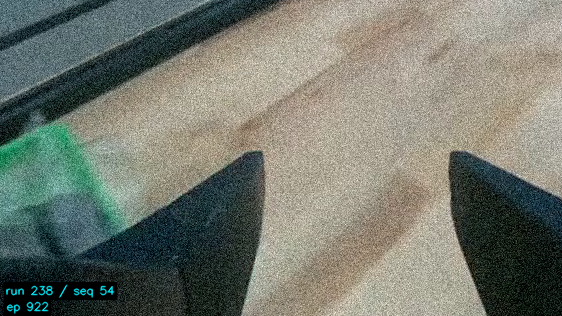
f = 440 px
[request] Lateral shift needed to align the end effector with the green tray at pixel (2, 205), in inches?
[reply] 6.8 inches to the left
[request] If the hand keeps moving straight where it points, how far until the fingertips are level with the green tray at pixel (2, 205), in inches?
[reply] 3.6 inches
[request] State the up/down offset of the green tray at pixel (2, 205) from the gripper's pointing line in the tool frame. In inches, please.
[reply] 2.9 inches down
